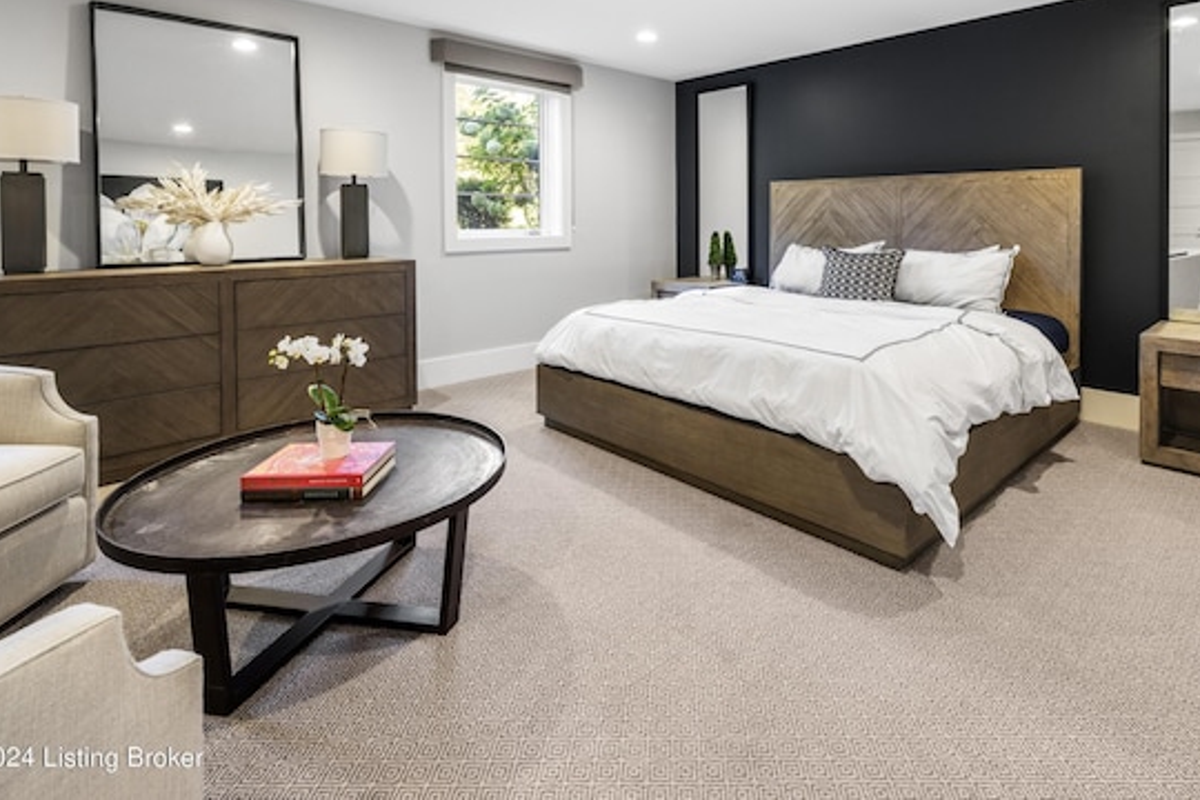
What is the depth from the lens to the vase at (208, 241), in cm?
364.5
